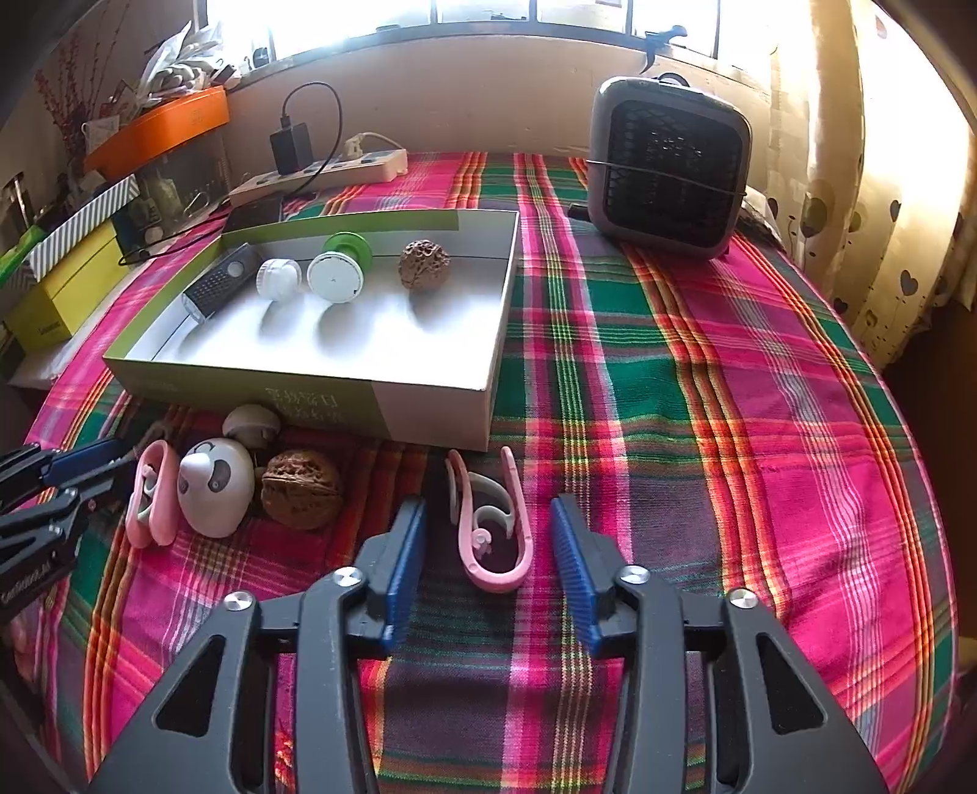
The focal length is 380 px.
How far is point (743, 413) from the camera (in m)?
0.152
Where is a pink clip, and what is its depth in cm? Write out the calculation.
Pixel: (473, 539)
Edges: (458, 525), (526, 511)
Size in pixels = √((526 − 458)² + (525 − 511)²) = 69 px
True size ≈ 2.1 cm
Distance = focal length × true size ÷ size in pixels = 380 × 2.1 ÷ 69 = 11.6 cm
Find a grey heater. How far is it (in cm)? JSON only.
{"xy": [670, 150], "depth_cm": 18.4}
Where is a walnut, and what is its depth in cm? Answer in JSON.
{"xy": [425, 265], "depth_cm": 19.0}
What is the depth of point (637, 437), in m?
0.144
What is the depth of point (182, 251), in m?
0.309
